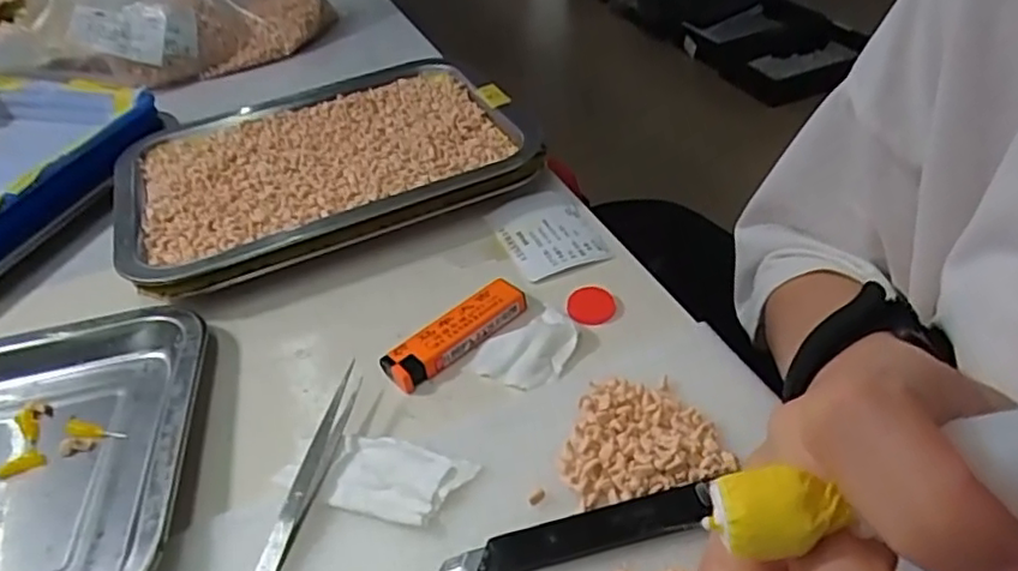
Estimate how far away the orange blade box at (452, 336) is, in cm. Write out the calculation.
Opposite edges: (390, 379), (519, 288)
Real size ≈ 8.1 cm
Size in the image = √((519 - 390)² + (379 - 288)²) = 158 px
Focal length ≈ 680 px
Depth = focal length × real size / size in the image = 680 × 8.1 / 158 = 34.9 cm
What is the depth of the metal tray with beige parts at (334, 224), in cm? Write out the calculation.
Opposite edges: (113, 257), (530, 118)
Real size ≈ 29.8 cm
Size in the image = √((530 - 113)² + (257 - 118)²) = 440 px
Depth = focal length × real size / size in the image = 680 × 29.8 / 440 = 46.1 cm
